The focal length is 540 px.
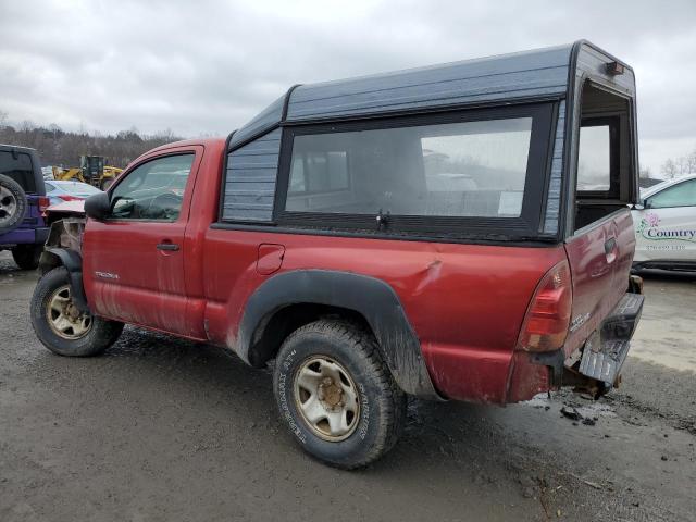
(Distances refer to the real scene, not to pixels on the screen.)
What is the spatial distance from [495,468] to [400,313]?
117 cm

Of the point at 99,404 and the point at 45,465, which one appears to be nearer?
the point at 45,465

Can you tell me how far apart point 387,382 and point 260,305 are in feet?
2.73

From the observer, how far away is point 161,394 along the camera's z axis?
12.8 ft

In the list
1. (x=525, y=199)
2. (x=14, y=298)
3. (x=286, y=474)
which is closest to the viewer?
(x=525, y=199)

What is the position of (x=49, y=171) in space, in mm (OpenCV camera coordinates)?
(-18688, -5617, 33781)

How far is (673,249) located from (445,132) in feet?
22.7

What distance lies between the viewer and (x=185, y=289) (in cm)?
357

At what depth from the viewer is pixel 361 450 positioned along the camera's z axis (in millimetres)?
2812

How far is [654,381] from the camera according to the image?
432 centimetres

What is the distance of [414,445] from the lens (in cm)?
326

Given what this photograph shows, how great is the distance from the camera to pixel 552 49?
7.96 ft

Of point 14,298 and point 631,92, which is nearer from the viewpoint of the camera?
point 631,92

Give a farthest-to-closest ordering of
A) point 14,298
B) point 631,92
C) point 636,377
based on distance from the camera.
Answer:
point 14,298, point 636,377, point 631,92

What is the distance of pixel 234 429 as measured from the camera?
11.2ft

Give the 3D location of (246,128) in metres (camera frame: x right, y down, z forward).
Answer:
(-0.65, -0.84, 3.45)

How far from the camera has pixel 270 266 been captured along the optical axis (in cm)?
304

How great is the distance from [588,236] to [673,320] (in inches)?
175

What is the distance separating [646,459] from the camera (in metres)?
3.12

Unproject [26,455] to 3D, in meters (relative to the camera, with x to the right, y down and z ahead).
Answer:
(-1.79, 1.08, 3.01)

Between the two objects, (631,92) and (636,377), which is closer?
(631,92)

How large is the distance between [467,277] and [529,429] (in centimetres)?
163

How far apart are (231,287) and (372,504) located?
4.84 feet
